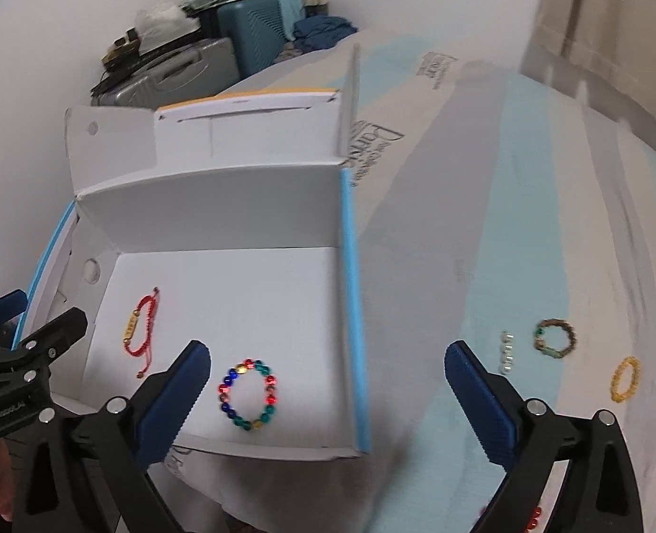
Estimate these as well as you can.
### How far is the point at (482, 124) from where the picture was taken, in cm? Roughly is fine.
Looks like 54 cm.

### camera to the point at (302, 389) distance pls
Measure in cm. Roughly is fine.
It's about 26 cm away.

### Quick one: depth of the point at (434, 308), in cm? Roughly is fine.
Around 30 cm.

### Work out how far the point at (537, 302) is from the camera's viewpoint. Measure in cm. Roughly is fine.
Somewhere near 29 cm.

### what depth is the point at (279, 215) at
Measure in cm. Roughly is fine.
30 cm from the camera.

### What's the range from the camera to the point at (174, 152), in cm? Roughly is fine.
Around 45 cm.

